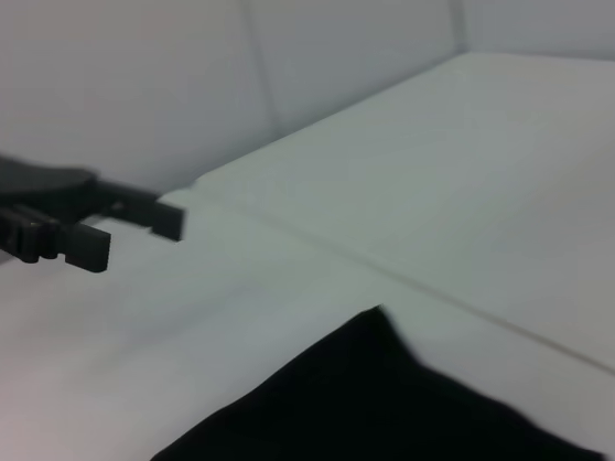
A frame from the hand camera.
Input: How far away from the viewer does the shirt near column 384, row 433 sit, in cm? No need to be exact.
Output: 44 cm
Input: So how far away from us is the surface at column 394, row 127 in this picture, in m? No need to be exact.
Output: 0.95 m
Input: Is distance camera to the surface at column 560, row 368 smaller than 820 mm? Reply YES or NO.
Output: YES
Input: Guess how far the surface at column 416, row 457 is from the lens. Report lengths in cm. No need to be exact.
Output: 42 cm
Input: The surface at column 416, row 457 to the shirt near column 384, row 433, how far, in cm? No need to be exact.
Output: 3 cm
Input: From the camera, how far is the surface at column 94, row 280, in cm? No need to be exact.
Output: 72 cm
